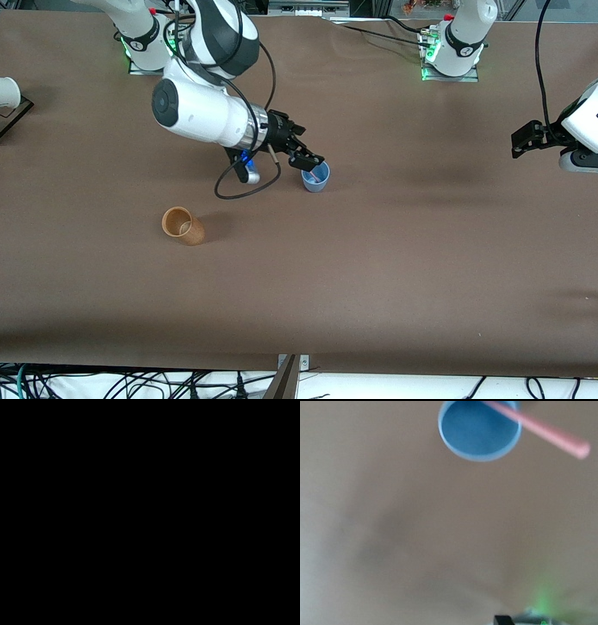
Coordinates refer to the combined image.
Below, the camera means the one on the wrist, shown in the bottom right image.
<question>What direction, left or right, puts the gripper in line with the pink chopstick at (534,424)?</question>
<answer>The pink chopstick at (534,424)? right.</answer>
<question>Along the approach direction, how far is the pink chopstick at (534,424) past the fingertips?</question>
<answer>Still 11.5 cm.</answer>
